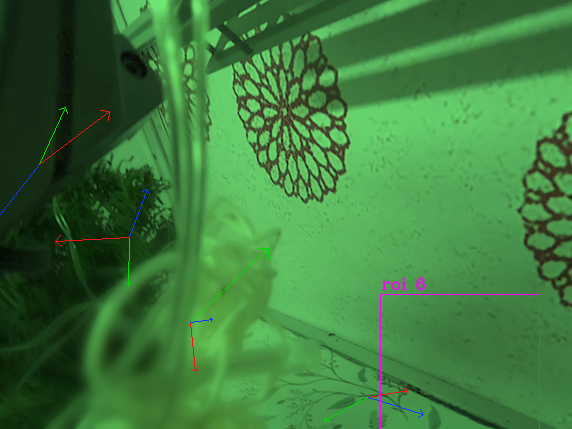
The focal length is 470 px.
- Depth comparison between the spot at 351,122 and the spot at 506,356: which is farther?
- the spot at 351,122
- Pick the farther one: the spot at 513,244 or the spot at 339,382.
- the spot at 339,382
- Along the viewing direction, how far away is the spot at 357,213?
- about 0.522 metres
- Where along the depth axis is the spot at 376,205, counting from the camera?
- about 0.494 metres
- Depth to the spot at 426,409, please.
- about 0.430 metres
